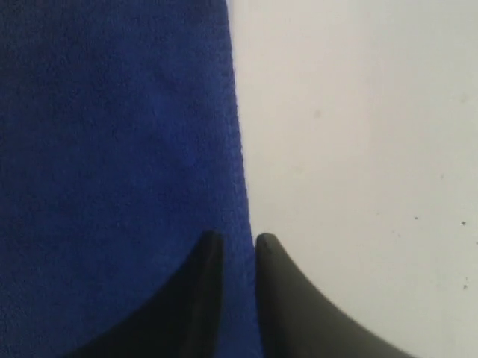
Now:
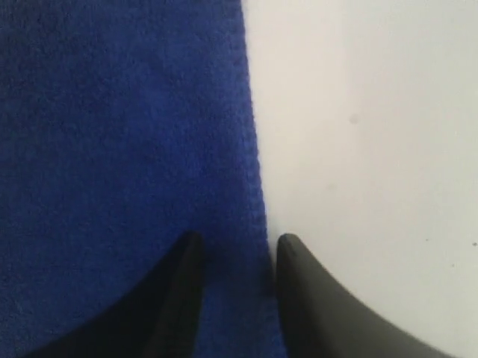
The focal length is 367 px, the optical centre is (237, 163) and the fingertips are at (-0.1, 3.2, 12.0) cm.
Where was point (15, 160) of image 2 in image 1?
[40, 146]
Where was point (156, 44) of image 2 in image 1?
[160, 57]
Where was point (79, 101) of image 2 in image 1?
[96, 100]
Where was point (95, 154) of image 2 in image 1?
[108, 144]
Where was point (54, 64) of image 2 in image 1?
[77, 69]
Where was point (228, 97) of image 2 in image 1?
[218, 101]
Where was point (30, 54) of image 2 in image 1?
[57, 60]
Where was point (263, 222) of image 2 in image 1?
[245, 208]
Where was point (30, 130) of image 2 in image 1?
[54, 122]
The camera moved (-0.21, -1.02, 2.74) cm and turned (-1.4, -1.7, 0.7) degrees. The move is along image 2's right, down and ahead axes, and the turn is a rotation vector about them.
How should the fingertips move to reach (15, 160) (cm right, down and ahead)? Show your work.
In image 1: (40, 146)
Lens distortion: small
Corrected for the turn = (40, 146) rotated by (1.4, 1.7, -0.7) degrees = (53, 140)
Parallax in x = 53 - 15 = 38 px
Pixels from centre = 53 - 237 = -184 px
Depth = (focal length * move right - pixels from centre * move ahead) / parallax = (367 * (-0.21) - (-184) * 2.74) / 38 = (-77.07 - (-504.16)) / 38 = 427.09 / 38 = 11.2 cm
Right of the camera = (x - centre x) * depth / focal length = (15 - 237) * 11.2 / 367 = -6.8 cm
Down from the camera = (y - centre y) * depth / focal length = (160 - 163) * 11.2 / 367 = -0.1 cm
Offset = (right, down, depth) - fingertips = (-6.8, -0.1, 11.2) - (-0.1, 3.2, 12.0) = (-6.7, -3.3, -0.8) cm
Is that point where the fingertips would close? no
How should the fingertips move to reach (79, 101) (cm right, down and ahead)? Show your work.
In image 1: (96, 100)
Lens distortion: small
Corrected for the turn = (96, 100) rotated by (1.4, 1.7, -0.7) degrees = (107, 93)
Parallax in x = 107 - 79 = 28 px
Pixels from centre = 107 - 237 = -130 px
Depth = (focal length * move right - pixels from centre * move ahead) / parallax = (367 * (-0.21) - (-130) * 2.74) / 28 = (-77.07 - (-356.2)) / 28 = 279.13 / 28 = 10.0 cm
Right of the camera = (x - centre x) * depth / focal length = (79 - 237) * 10.0 / 367 = -4.3 cm
Down from the camera = (y - centre y) * depth / focal length = (101 - 163) * 10.0 / 367 = -1.7 cm
Offset = (right, down, depth) - fingertips = (-4.3, -1.7, 10.0) - (-0.1, 3.2, 12.0) = (-4.2, -4.9, -2.0) cm
Is that point where the fingertips would close? no
